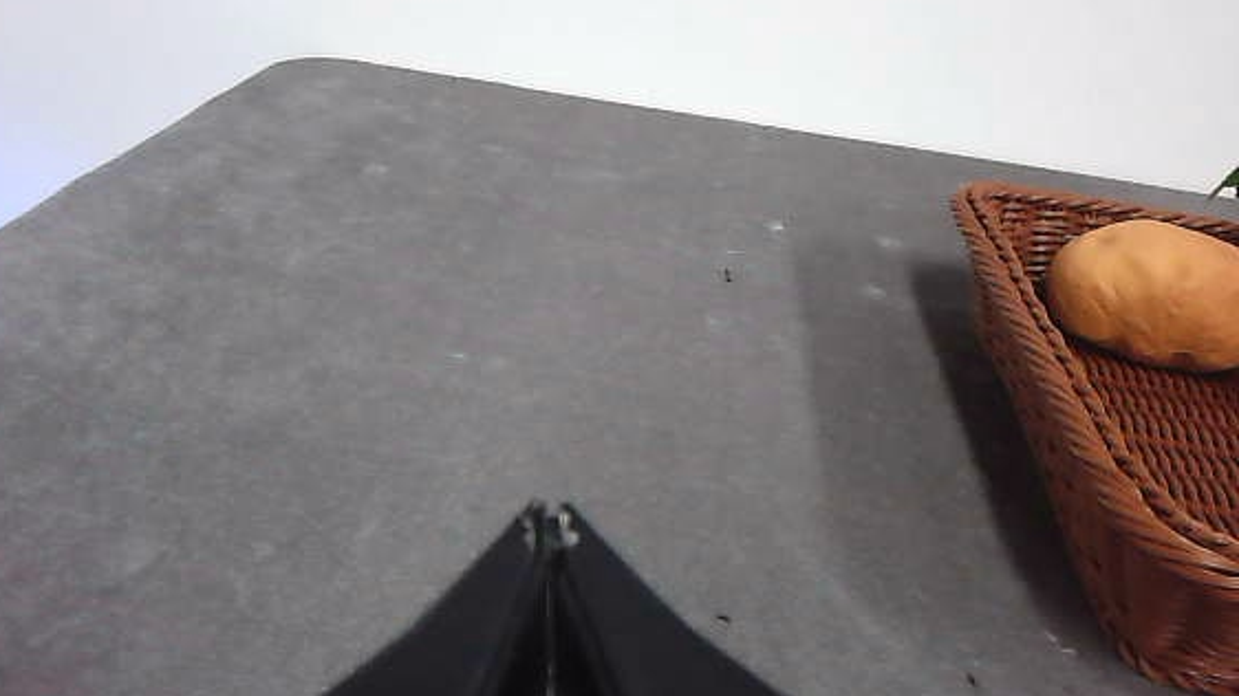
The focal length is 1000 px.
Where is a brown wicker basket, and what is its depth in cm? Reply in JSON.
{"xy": [1151, 512], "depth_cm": 26.7}
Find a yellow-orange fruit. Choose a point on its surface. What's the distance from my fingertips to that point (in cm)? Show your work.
Where the fingertips would meet: at (558, 576), depth: about 12.3 cm
Yellow-orange fruit: at (1151, 294), depth: about 42.0 cm
Forward = object depth - fingertip depth = 42.0 - 12.3 = 29.7 cm
Right of the fingertips: about 25.0 cm
Down from the fingertips: about -4.7 cm
Total distance = sqrt(forward^2 + right^2 + down^2) = sqrt(29.7^2 + 25.0^2 + (-4.7)^2) = 39.1 cm
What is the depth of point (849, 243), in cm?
56.1
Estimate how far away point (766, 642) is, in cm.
29.2
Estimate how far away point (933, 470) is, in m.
0.38
